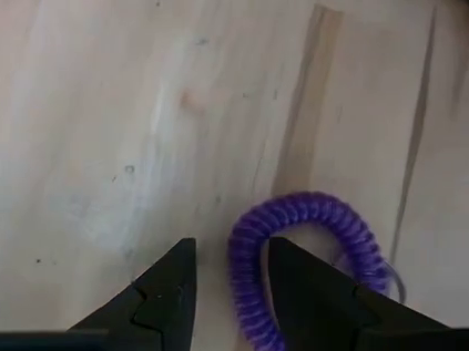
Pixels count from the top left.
to get to the purple coil, which way does the gripper go and how far on each axis
I need it in inches. Answer in a sentence.
Answer:
The fingertips need to go 0.7 inches right, 0.6 inches up and 0.1 inches forward.
